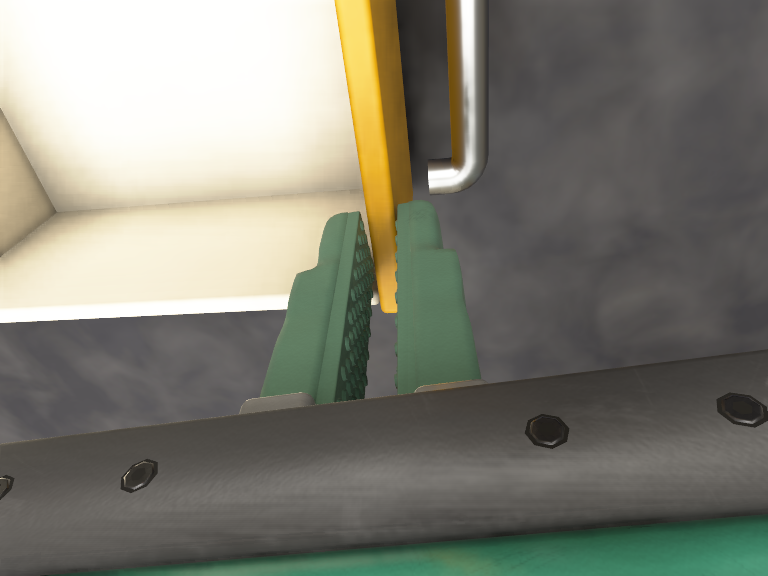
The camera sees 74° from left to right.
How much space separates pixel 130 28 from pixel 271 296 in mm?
120

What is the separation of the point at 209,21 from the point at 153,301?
0.106 meters

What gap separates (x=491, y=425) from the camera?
0.060 meters

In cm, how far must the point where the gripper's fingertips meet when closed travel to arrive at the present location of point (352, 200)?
6.9

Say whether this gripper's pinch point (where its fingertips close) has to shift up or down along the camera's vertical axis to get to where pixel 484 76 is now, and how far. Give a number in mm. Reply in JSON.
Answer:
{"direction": "up", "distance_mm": 47}

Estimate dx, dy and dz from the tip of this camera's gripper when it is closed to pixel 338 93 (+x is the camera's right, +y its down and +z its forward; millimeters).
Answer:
(-18, -61, 50)

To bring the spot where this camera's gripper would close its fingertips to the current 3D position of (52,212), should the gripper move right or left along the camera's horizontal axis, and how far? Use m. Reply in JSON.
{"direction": "left", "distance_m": 0.156}

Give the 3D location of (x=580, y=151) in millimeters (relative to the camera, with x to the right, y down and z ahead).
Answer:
(84, -58, 218)

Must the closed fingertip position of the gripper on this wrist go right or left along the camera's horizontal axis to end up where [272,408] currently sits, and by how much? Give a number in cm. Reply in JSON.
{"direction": "left", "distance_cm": 1.8}

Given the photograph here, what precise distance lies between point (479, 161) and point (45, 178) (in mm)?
197

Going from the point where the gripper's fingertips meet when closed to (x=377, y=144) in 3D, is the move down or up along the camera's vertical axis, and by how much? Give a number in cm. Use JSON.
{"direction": "up", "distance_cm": 2.1}

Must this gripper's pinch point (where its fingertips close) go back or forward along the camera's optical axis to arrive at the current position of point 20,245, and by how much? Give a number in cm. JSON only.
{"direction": "forward", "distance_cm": 6.6}

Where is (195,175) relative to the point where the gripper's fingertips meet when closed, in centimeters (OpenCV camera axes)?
(-8.4, -3.4, 7.5)

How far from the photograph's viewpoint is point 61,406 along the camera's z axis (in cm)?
34.5

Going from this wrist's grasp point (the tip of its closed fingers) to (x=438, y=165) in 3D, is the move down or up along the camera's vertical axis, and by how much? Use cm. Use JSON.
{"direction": "up", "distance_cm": 2.5}

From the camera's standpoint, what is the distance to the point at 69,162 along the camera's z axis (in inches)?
8.96

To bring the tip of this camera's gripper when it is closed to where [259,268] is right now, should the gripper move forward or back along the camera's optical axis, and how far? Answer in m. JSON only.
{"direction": "forward", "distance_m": 0.028}

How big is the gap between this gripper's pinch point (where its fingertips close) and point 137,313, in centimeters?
8.9

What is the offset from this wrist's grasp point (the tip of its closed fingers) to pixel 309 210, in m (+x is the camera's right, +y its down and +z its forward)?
(-0.031, -0.017, 0.061)

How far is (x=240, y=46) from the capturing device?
0.637ft
